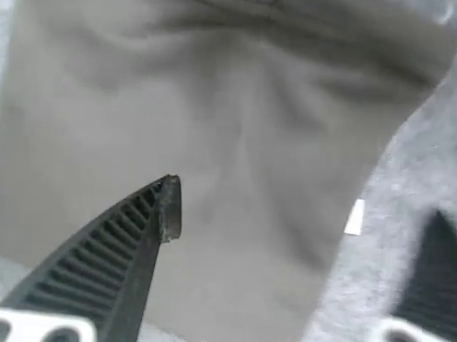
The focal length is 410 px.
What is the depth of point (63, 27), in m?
0.184
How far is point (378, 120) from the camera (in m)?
0.172
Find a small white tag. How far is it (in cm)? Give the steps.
Location: (354, 215)
Opposite edges: (351, 234), (363, 199)
Size in pixels = sqrt((363 - 351)**2 + (234 - 199)**2) = 37 px
Real size ~ 1.7 cm
Distance = focal length * real size / size in pixels = 410 * 1.7 / 37 = 18.8 cm
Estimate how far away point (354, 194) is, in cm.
18.1
